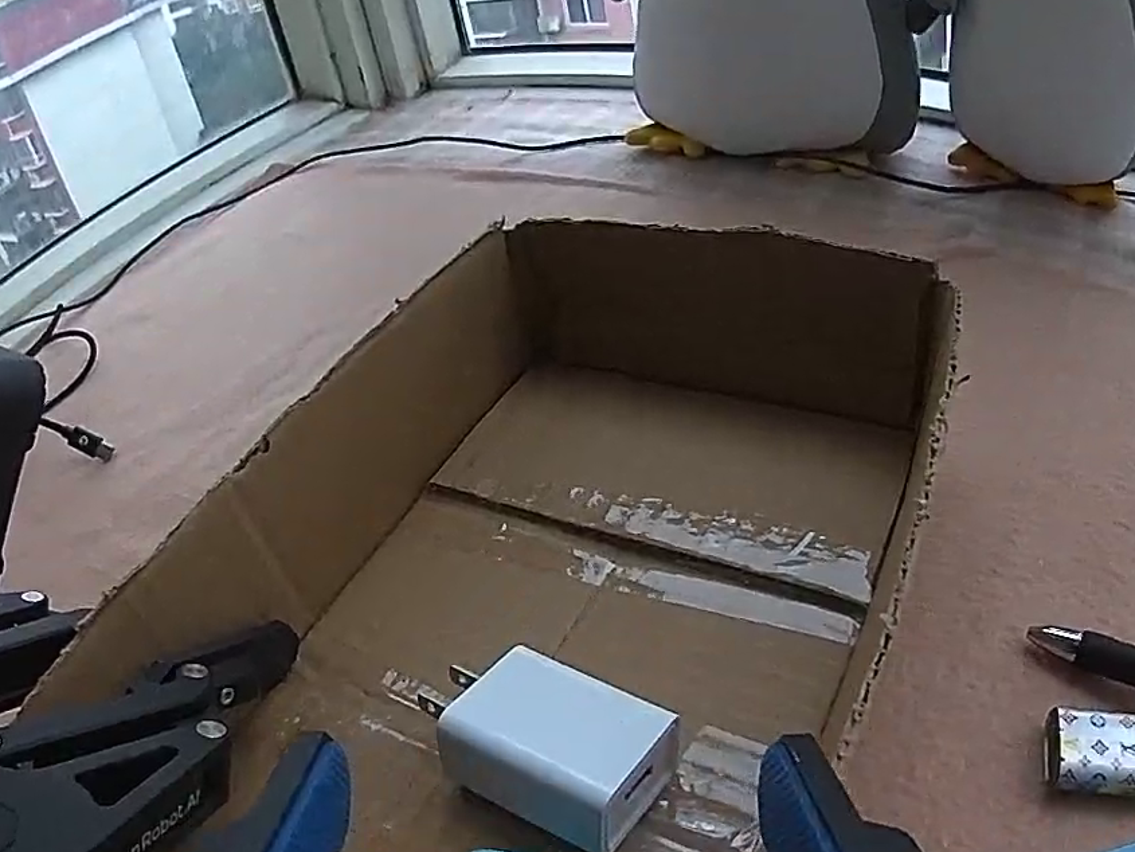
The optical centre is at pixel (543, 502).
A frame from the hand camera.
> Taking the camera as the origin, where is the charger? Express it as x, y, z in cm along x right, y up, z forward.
[0.2, -5.0, 17.6]
